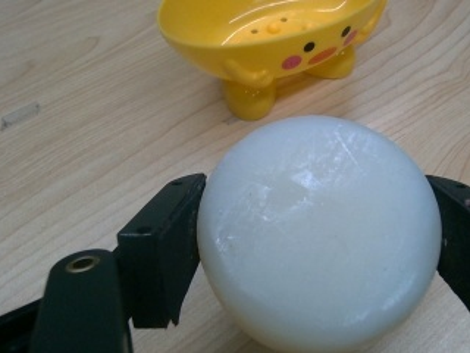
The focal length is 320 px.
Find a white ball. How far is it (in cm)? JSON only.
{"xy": [319, 228], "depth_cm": 7.4}
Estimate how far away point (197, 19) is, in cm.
16.4
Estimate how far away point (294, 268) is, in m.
0.071
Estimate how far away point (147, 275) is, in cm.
6.7
